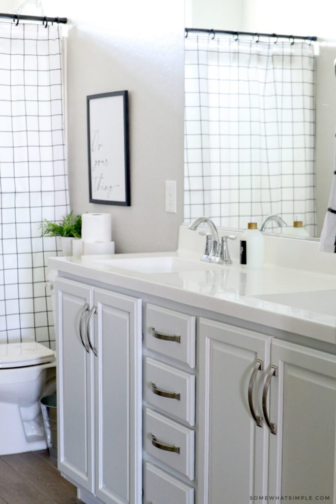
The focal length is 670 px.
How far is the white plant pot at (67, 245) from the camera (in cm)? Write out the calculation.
Edges: (67, 237), (67, 256)
Real size ≈ 9.1 cm
Size in pixels = 256 - 237 = 19 px
Depth = focal length · real size / size in pixels = 670 · 9.1 / 19 = 320.9 cm
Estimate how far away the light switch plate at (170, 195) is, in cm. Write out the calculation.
Edges: (171, 180), (171, 213)
Real size ≈ 13.4 cm
Size in pixels = 213 - 180 = 33 px
Depth = focal length · real size / size in pixels = 670 · 13.4 / 33 = 272.1 cm
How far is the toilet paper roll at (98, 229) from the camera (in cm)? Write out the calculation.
Edges: (81, 228), (111, 228)
Real size ≈ 13.5 cm
Size in pixels = 111 - 81 = 30 px
Depth = focal length · real size / size in pixels = 670 · 13.5 / 30 = 301.5 cm
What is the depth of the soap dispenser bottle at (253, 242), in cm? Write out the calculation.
Edges: (252, 222), (252, 268)
Real size ≈ 15.3 cm
Size in pixels = 268 - 222 = 46 px
Depth = focal length · real size / size in pixels = 670 · 15.3 / 46 = 222.8 cm
